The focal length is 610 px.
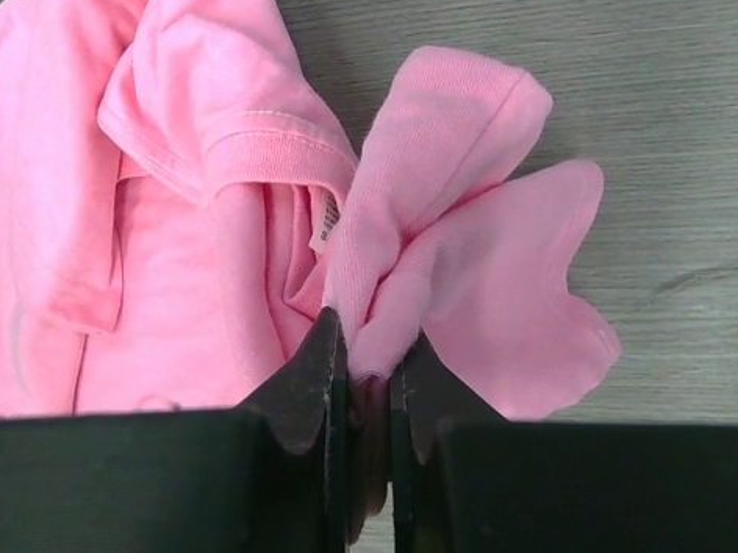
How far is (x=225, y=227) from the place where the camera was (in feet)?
0.640

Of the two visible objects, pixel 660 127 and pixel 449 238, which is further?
pixel 660 127

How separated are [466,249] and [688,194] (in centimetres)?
14.3

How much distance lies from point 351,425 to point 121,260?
0.246 m

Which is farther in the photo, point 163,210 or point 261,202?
point 163,210

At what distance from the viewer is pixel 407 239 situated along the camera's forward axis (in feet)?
0.495

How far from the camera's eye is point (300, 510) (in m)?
0.057

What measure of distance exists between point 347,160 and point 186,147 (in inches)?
2.87

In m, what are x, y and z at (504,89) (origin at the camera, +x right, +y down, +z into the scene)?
(0.032, -0.045, 0.144)

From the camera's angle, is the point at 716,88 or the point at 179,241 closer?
the point at 716,88

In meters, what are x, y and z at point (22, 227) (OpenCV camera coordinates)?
(-0.165, -0.024, 0.293)

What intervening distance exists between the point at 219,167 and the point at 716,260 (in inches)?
7.92

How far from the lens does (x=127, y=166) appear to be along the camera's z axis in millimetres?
295

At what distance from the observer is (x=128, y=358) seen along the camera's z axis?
322 millimetres

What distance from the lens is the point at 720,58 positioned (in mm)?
242

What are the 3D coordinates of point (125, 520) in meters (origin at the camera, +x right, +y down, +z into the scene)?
(-0.012, 0.013, 0.032)

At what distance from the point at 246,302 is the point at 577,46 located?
17.8 centimetres

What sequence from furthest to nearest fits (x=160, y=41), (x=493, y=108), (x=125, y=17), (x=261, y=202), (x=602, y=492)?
(x=125, y=17) > (x=160, y=41) > (x=261, y=202) > (x=493, y=108) > (x=602, y=492)

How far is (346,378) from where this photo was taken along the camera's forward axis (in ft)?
0.337

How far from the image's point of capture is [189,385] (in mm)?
311

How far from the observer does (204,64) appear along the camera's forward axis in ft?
0.693

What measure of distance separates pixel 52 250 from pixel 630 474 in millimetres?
304

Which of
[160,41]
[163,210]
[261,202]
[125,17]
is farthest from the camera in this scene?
[163,210]
